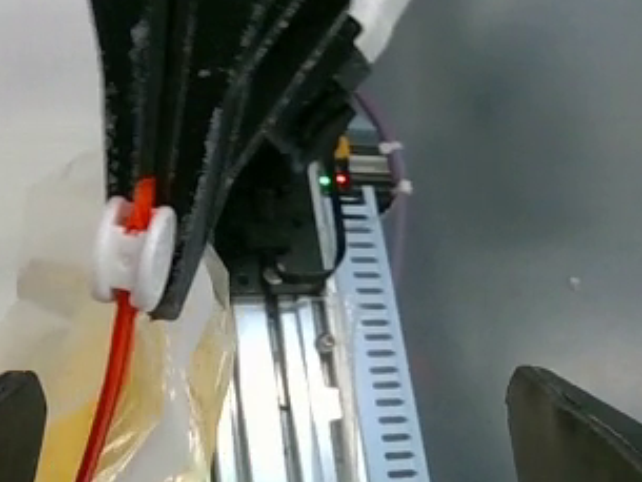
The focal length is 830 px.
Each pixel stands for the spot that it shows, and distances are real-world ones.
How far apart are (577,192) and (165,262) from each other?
54.7cm

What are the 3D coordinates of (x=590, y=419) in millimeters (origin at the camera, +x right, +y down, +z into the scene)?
(39, 26, 120)

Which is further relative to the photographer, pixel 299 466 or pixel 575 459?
pixel 299 466

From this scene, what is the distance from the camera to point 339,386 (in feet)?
1.631

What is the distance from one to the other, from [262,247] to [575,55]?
35.3 cm

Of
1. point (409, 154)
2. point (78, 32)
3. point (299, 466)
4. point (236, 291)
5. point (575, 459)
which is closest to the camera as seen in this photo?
point (575, 459)

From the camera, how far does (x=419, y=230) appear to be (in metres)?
0.570

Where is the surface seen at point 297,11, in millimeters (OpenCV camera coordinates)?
(-5, -44, 161)

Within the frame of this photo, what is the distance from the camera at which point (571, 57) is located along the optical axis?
699 mm

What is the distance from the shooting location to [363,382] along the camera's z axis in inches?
19.83

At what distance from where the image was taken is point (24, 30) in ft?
1.784

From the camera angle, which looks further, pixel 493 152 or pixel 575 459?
pixel 493 152

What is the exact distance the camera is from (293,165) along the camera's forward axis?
1.724ft

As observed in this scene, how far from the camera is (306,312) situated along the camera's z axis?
20.19 inches

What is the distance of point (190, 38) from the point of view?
4.67 inches

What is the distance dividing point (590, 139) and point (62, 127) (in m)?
0.402

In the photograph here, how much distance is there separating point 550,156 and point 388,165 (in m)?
0.140

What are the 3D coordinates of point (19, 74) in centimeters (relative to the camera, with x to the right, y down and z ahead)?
(-19.6, -10.8, 52.7)

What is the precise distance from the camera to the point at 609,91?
694 mm

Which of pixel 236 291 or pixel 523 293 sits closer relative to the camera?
pixel 236 291

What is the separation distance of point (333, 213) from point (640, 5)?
1.316 feet

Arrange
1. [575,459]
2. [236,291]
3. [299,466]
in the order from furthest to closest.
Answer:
[236,291] → [299,466] → [575,459]

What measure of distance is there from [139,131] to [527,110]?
57.1 cm
